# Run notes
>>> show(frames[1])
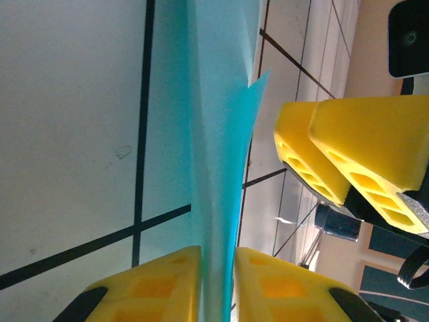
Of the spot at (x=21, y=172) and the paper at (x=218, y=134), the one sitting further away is the paper at (x=218, y=134).
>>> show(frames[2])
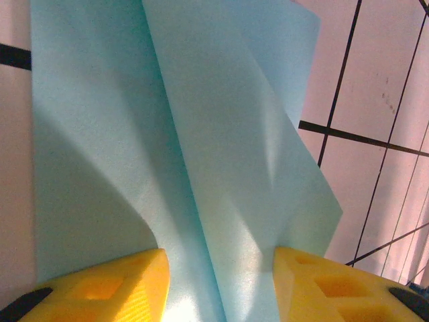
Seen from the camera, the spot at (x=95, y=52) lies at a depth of 6.4 centimetres.
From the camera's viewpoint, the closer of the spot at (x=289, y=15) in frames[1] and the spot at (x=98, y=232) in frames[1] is the spot at (x=98, y=232) in frames[1].
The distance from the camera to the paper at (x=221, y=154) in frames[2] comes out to 8.6 centimetres.
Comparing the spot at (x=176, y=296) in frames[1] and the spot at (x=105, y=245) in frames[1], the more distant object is the spot at (x=105, y=245) in frames[1].
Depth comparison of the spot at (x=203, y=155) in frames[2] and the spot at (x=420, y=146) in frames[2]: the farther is the spot at (x=420, y=146) in frames[2].
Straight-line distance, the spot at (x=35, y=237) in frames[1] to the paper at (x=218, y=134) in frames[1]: 8.0 centimetres.
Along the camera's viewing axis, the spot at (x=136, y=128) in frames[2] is 7.6 centimetres out.
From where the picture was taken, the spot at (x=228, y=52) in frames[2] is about 8.1 centimetres away.
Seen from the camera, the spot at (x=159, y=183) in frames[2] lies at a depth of 8.5 centimetres.
